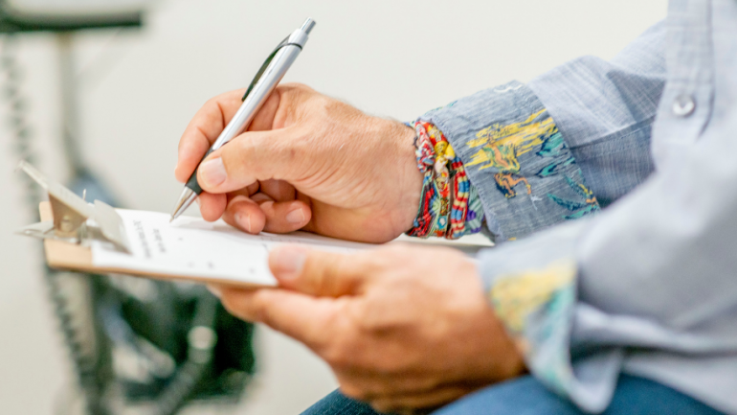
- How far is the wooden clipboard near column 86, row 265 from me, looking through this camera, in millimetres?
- 271 millimetres
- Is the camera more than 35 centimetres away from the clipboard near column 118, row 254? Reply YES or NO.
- NO
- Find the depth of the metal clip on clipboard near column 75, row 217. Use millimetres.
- 296 millimetres
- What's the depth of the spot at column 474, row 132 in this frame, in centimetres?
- 42 centimetres
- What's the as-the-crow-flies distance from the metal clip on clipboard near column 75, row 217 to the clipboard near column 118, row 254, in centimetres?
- 4 centimetres
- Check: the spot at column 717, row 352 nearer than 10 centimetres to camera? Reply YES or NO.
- NO
